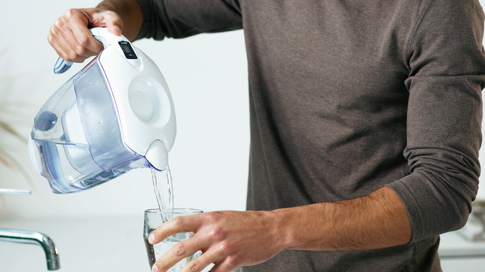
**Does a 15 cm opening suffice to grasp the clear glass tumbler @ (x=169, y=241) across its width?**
yep

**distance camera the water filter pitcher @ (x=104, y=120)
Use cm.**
105.0 cm

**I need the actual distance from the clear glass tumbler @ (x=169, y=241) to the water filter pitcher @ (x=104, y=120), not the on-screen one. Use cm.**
20.3 cm

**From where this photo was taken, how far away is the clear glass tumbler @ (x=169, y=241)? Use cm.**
106.5 cm

